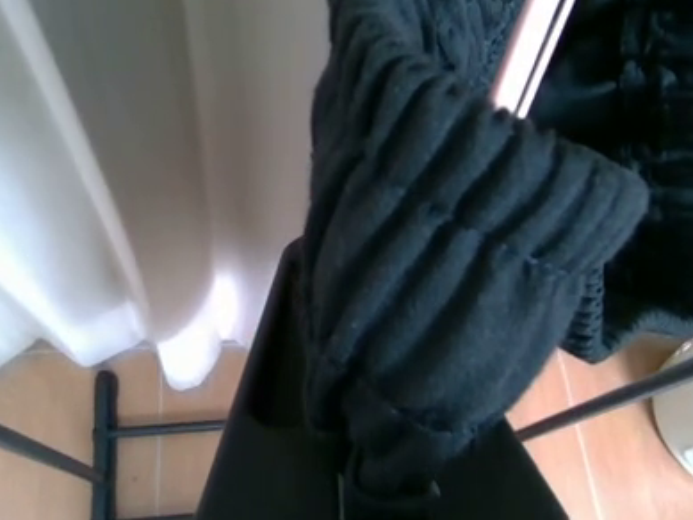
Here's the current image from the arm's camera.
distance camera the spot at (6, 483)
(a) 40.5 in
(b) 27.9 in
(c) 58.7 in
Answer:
(a)
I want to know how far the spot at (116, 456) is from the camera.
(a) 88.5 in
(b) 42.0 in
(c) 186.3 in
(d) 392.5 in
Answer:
(b)
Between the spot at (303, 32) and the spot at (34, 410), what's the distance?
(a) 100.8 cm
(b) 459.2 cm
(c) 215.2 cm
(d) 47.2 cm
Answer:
(a)
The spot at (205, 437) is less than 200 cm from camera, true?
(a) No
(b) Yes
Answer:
(b)
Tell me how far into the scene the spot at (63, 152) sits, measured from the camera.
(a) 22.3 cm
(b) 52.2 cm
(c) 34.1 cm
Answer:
(b)
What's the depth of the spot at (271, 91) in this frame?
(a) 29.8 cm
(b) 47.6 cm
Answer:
(b)
